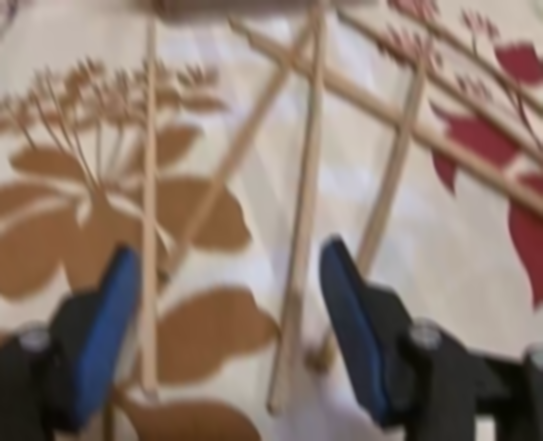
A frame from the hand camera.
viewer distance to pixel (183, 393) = 13.6 centimetres
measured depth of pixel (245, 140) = 20.8 centimetres
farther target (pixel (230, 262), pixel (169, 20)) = pixel (169, 20)
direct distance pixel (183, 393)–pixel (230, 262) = 5.6 centimetres
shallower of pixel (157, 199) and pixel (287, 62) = pixel (157, 199)
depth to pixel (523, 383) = 6.8 centimetres
